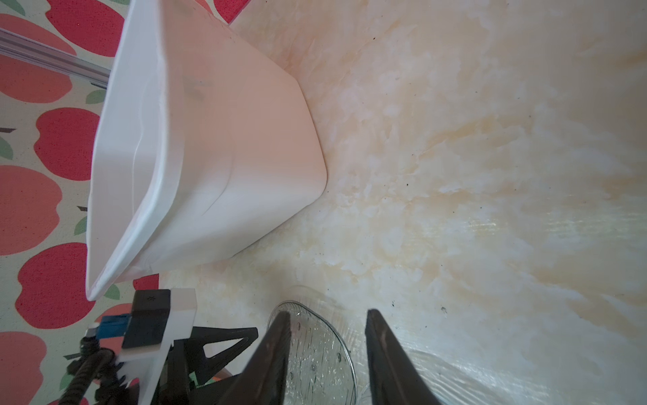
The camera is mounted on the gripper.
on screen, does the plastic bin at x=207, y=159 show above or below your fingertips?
In the camera image, the plastic bin at x=207, y=159 is above the fingertips.
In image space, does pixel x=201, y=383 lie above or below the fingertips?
In the picture, pixel x=201, y=383 is below the fingertips.
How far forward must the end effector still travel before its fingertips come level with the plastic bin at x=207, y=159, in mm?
Along the gripper's pointing direction, the plastic bin at x=207, y=159 lies ahead of the fingertips by 89 mm.
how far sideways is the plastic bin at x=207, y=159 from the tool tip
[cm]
Seen from the wrist camera, the plastic bin at x=207, y=159 is offset from the fingertips by 8.3 cm left.
